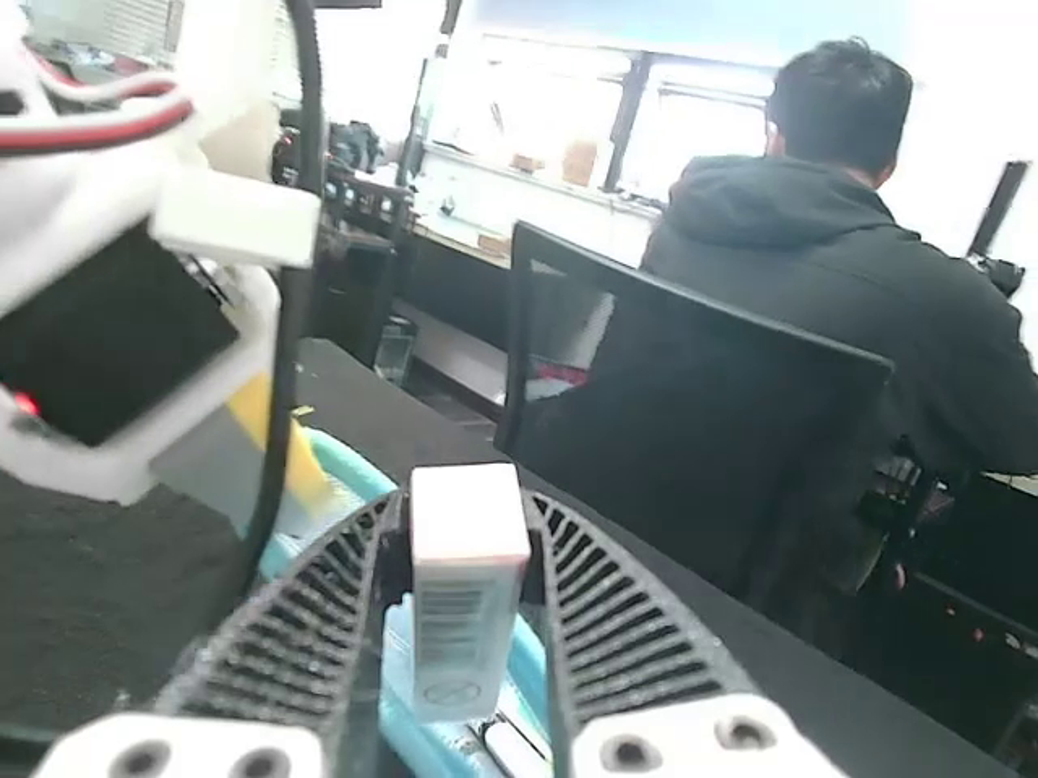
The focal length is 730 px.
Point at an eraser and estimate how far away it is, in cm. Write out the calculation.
Pixel: (467, 592)
Edges: (412, 593), (519, 591)
Apparent size = √((519 - 412)² + (593 - 591)²) = 107 px
True size ≈ 1.7 cm
Distance = focal length × true size / apparent size = 730 × 1.7 / 107 = 11.6 cm
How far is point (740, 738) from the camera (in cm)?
7.7
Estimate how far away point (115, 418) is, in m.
0.120
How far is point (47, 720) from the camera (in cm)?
27.0
